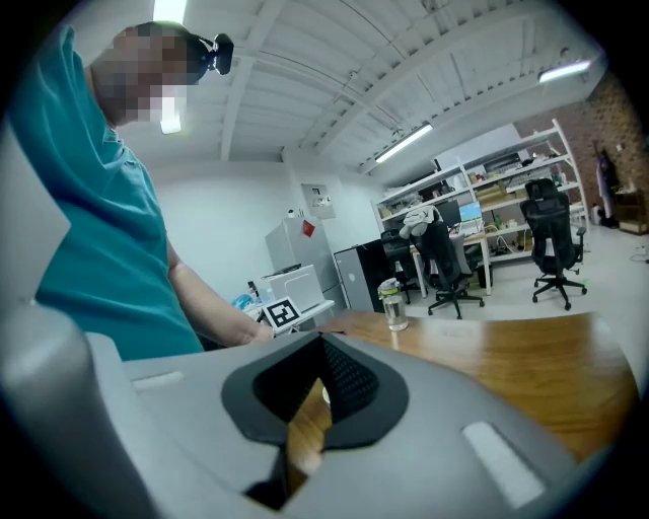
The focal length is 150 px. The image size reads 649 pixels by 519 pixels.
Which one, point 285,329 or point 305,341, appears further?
point 285,329

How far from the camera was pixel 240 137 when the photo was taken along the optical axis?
2.368m

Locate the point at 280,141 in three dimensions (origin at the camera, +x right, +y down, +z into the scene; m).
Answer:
(-0.951, -2.538, 2.855)

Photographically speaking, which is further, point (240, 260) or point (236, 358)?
point (240, 260)

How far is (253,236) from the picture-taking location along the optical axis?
2604 mm

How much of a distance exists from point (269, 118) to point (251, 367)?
3541mm

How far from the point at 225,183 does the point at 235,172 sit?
34.1 cm

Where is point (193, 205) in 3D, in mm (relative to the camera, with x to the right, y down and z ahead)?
(-2259, -883, 2112)

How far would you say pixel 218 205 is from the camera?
2350 millimetres

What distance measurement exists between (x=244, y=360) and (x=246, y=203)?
311.2 centimetres

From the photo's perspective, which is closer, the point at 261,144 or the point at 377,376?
the point at 377,376

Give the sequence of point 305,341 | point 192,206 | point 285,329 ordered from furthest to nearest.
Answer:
point 192,206 > point 285,329 > point 305,341

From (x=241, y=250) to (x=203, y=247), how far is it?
2.134 ft

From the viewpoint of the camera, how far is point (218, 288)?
7.116 ft

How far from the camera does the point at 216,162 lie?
241.4 centimetres

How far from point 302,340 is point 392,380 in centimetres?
5.9

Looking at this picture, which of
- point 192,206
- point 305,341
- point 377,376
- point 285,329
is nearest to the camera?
point 377,376

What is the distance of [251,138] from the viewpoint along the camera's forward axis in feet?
8.233

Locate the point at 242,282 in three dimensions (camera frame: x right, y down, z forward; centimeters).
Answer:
(-135.9, 44.3, 239.2)

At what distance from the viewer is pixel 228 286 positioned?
2.260m

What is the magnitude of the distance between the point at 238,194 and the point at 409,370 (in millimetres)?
3246

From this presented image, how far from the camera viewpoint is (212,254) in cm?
220.2

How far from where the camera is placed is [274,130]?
251.0 centimetres
